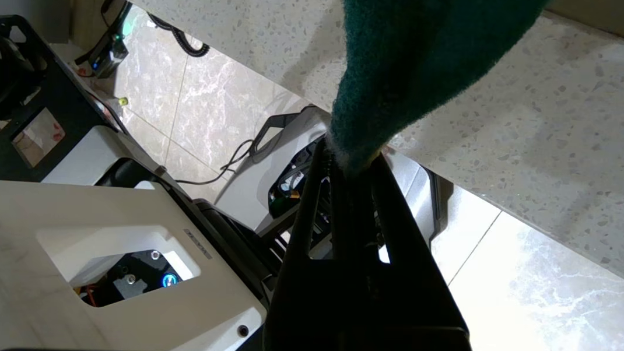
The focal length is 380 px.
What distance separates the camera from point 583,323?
103.3 centimetres

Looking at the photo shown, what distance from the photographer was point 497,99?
206 millimetres

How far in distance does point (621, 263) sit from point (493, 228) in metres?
0.96

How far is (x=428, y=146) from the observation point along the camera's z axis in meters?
0.23

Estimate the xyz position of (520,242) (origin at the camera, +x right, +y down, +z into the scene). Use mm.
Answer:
(582, 187, 1062)

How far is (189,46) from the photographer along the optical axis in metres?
1.37

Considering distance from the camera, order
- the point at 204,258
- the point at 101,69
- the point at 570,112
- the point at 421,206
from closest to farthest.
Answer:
the point at 570,112, the point at 204,258, the point at 421,206, the point at 101,69

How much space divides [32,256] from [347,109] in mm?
200

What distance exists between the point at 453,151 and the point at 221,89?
1.24m

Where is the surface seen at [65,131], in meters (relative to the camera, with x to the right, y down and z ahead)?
(-0.283, -0.050, 0.429)

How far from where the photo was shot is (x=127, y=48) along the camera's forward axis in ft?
4.95

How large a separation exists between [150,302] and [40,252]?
0.08 meters

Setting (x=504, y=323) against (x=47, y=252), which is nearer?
(x=47, y=252)

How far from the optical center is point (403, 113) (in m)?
0.11

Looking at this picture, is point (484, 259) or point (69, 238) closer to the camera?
point (69, 238)

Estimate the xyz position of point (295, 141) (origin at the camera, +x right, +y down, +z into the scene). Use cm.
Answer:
(-4.5, -8.7, 99.1)

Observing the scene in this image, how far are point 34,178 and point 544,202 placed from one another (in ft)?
1.65

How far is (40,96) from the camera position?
1.431ft

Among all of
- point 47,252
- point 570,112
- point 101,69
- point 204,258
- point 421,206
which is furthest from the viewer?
point 101,69

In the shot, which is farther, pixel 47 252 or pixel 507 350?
pixel 507 350

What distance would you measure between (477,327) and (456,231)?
305 mm

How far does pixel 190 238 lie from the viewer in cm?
37.8

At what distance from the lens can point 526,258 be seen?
1.06 meters
